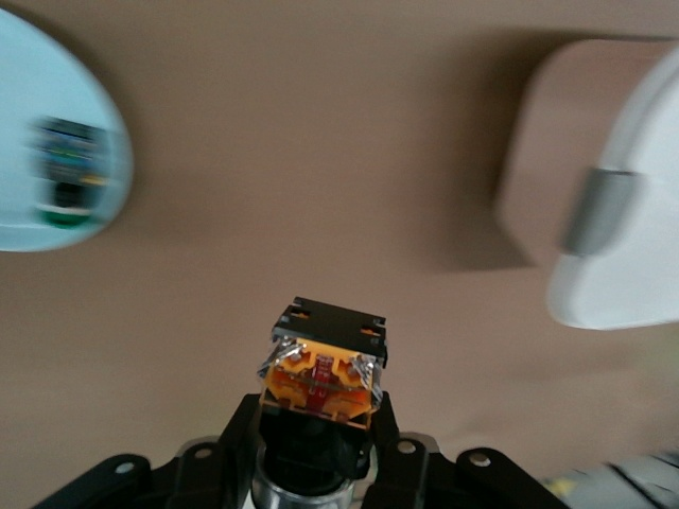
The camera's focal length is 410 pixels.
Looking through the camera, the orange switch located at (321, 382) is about 5.2in away.
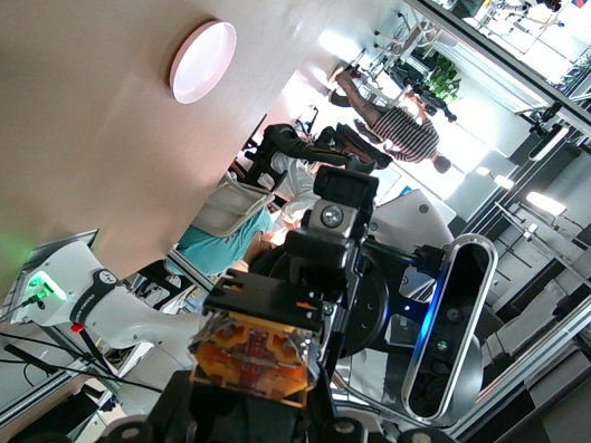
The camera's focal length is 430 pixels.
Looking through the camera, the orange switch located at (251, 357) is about 5.3in away.
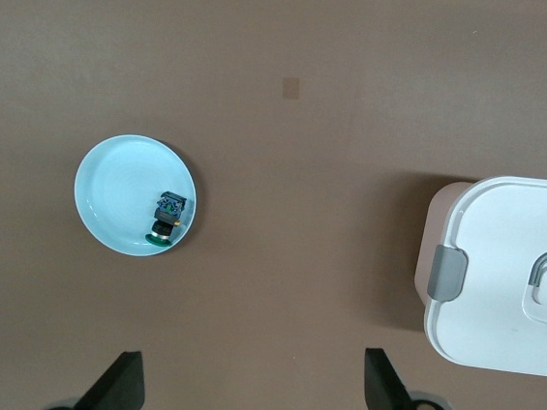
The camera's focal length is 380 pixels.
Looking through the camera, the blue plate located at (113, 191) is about 22.5in away.
